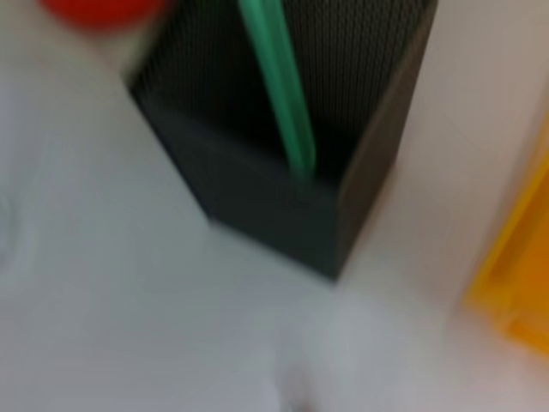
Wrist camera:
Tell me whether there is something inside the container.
Yes, there is a long green item in it.
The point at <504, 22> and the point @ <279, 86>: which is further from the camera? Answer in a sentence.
Of the point at <504, 22> and the point @ <279, 86>, the more distant from the viewpoint is the point at <504, 22>.
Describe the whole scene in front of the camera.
A black mesh holder with a green stick-like item inside stands on a white surface. Part of a red object shows at the top left, and part of a yellow-orange object shows at the right edge. The image is quite blurry.
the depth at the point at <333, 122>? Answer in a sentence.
The distance between the lens and the point at <333, 122> is 26.1 centimetres.
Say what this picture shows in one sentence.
This is a blurry view of a dark, open-topped mesh container holding a green stick-like item on a white surface, with red and yellow-orange objects partly in view at the edges.
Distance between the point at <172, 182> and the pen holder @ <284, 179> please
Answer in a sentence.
The distance separating the point at <172, 182> and the pen holder @ <284, 179> is roughly 13.7 centimetres.
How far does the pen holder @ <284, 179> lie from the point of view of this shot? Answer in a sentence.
The pen holder @ <284, 179> has a depth from the camera of 15.4 centimetres.
